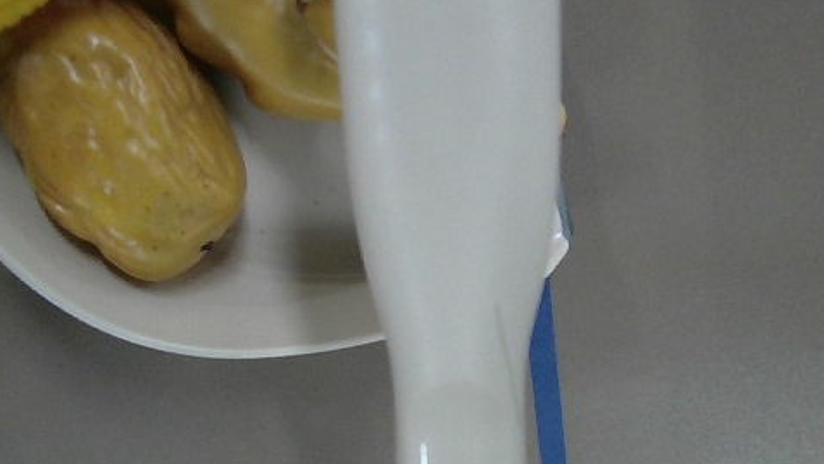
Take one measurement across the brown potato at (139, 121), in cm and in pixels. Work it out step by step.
Physical size ≈ 5.8 cm
Opposite edges: (34, 186), (205, 81)
Apparent size = sqrt((205 - 34)^2 + (186 - 81)^2) = 201 px
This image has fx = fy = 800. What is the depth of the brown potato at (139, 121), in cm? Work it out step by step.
Distance from the camera = focal length * physical size / apparent size = 800 * 5.8 / 201 = 23.1 cm
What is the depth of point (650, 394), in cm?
30.3
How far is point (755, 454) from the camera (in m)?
0.308
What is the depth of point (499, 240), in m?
0.136
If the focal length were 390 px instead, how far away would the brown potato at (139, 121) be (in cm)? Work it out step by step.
Distance from the camera = focal length * physical size / apparent size = 390 * 5.8 / 201 = 11.3 cm
